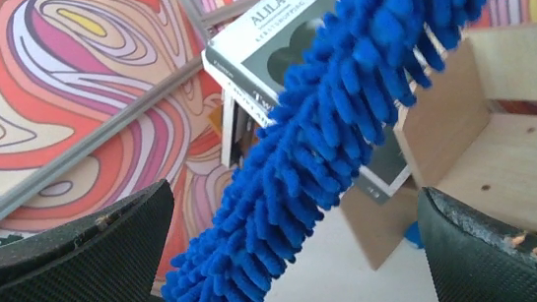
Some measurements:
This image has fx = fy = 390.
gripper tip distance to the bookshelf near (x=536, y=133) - 0.367 m.
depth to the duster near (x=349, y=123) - 0.186 m.
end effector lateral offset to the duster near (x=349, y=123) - 0.025 m right.
